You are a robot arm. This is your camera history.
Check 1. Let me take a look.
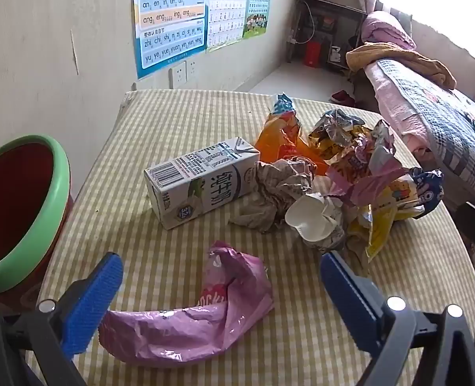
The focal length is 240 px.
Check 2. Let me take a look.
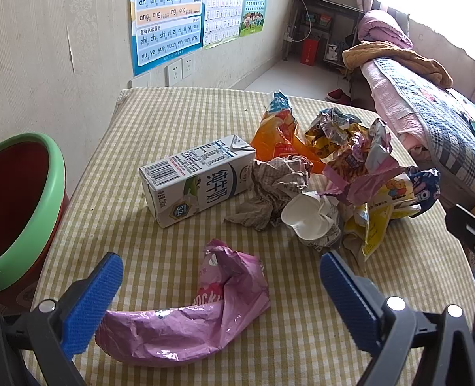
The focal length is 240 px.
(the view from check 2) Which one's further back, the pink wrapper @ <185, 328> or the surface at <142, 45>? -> The surface at <142, 45>.
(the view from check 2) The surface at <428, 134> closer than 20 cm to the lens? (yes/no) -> No.
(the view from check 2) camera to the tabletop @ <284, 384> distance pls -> 14.4 cm.
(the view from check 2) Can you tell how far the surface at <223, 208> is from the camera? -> 25.4 cm.
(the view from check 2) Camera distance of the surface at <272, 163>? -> 22.4 cm.
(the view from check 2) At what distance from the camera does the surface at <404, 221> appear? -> 27.0 cm.
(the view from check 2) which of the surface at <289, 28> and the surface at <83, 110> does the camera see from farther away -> The surface at <289, 28>.
